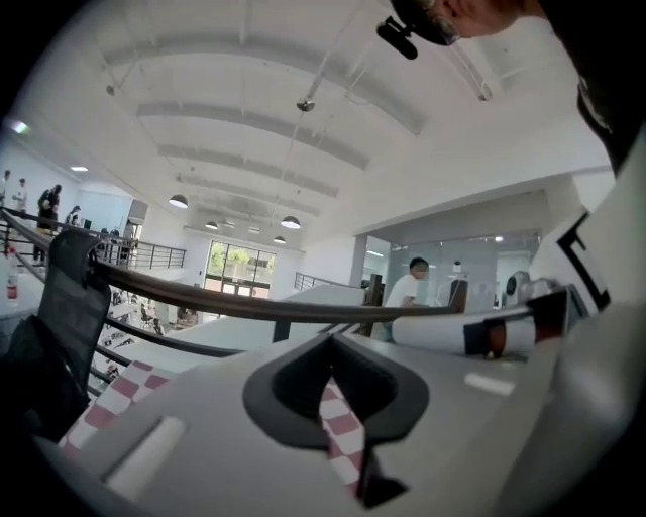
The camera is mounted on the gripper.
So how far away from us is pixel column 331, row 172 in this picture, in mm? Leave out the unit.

3499

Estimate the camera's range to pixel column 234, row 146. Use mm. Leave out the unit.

2794

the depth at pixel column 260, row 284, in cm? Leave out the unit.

521.5

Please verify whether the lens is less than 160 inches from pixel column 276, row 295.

Nope

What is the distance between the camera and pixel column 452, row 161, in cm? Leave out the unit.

130.8

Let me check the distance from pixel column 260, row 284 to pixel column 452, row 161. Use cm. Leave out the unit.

586.5

